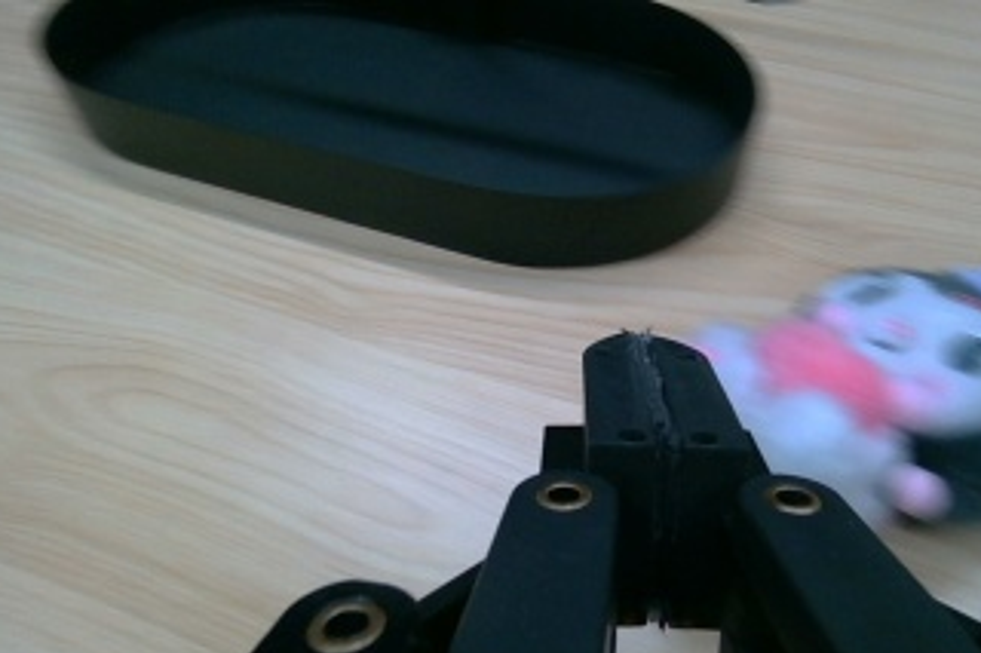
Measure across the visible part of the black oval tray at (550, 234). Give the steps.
Actual size ≈ 25.6 cm
Edge pixels: (93, 133), (746, 133)
Apparent size = 746 − 93 = 653 px
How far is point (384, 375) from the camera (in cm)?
19.4
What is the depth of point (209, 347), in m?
0.199
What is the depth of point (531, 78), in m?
0.307
